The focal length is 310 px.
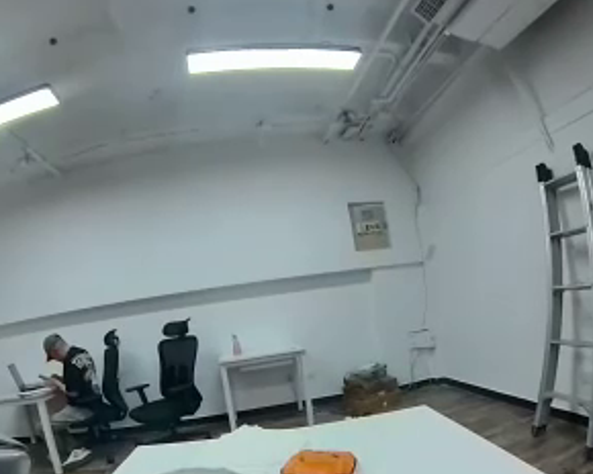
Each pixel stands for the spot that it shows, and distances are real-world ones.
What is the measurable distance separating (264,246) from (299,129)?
1254 mm

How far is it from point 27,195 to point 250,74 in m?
2.467

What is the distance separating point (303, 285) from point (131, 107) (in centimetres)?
222.9

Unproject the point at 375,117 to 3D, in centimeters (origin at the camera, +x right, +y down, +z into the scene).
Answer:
(76.5, -118.5, 311.2)

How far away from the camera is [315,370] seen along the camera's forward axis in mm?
2771

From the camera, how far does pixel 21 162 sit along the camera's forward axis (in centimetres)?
210.2

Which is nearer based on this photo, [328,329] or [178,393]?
[178,393]

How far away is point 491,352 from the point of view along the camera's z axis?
2273 millimetres

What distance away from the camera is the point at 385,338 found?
9.665 ft

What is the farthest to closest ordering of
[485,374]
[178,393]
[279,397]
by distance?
[279,397], [485,374], [178,393]

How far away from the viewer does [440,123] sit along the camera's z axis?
2.914m

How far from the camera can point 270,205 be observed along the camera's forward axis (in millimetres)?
3040

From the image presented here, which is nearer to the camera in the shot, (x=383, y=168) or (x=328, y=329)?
(x=328, y=329)

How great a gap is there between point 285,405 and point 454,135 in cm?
296.8

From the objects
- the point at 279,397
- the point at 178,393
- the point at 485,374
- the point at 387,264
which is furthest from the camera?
the point at 387,264

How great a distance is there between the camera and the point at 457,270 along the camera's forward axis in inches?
108.06

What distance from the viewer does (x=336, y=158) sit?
3307 millimetres

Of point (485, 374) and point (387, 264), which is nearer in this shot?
point (485, 374)

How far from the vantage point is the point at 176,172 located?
116.00 inches

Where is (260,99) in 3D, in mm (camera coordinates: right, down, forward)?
(-294, -1245, 2814)

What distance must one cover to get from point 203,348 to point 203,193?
1484 millimetres

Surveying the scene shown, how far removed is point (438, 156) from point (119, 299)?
3.287 m

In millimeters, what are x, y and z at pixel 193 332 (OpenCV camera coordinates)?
(-961, 850, 2645)
